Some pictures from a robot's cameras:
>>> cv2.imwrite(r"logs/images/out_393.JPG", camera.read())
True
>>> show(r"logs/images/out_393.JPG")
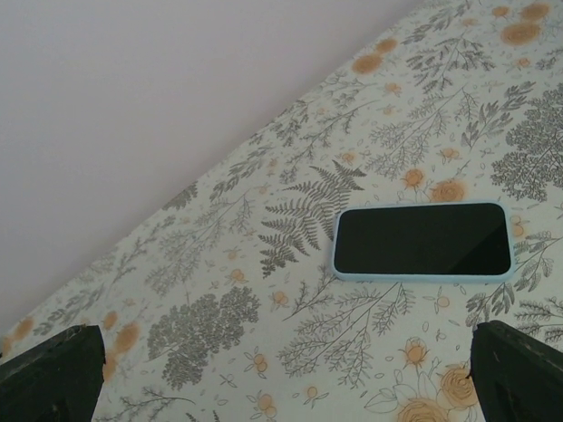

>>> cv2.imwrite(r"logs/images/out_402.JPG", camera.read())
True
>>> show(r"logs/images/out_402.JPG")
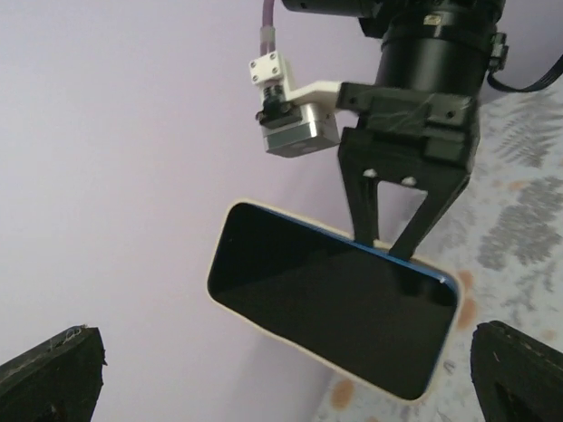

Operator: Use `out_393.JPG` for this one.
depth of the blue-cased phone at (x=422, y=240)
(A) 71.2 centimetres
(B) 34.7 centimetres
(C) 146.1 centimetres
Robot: B
